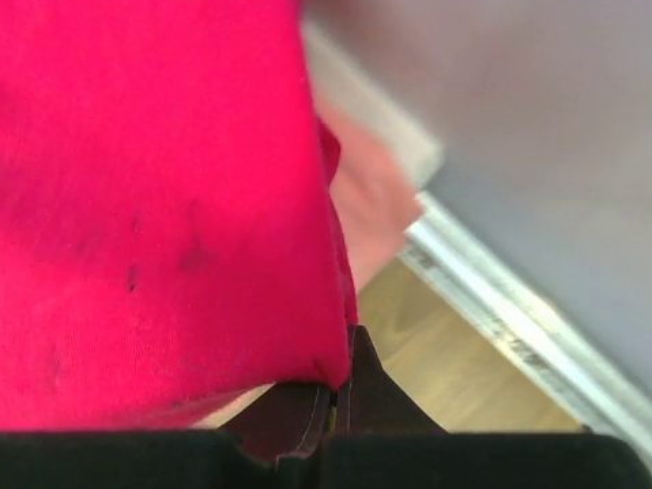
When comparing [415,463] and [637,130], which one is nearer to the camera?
[415,463]

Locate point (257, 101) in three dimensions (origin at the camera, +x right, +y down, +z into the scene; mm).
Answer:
(-21, -44, 167)

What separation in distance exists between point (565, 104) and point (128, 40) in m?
0.144

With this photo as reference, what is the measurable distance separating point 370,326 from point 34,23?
0.615 feet

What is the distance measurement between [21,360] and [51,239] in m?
0.039

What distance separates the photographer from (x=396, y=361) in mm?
268

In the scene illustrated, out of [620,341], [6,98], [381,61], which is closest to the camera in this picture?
[6,98]

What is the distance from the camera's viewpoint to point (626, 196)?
166mm

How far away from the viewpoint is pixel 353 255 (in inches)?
8.67

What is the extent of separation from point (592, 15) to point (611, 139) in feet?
0.137

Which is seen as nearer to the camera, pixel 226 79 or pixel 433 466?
pixel 433 466

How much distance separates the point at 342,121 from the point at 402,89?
31 mm

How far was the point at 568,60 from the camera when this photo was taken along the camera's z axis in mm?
140

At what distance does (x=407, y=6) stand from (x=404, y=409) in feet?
0.458

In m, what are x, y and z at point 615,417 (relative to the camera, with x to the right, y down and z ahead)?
(0.160, 0.095, 0.279)

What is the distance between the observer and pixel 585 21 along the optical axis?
0.414 feet

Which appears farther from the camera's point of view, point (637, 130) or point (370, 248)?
point (370, 248)

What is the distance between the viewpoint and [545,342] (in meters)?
0.287

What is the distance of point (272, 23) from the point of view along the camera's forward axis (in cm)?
17.3

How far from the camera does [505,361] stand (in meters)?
0.269

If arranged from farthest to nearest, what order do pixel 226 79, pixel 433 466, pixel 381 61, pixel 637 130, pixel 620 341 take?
pixel 620 341 → pixel 381 61 → pixel 226 79 → pixel 637 130 → pixel 433 466

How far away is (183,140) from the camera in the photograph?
0.173 meters

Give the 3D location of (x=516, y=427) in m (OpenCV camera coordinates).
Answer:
(0.099, 0.095, 0.267)
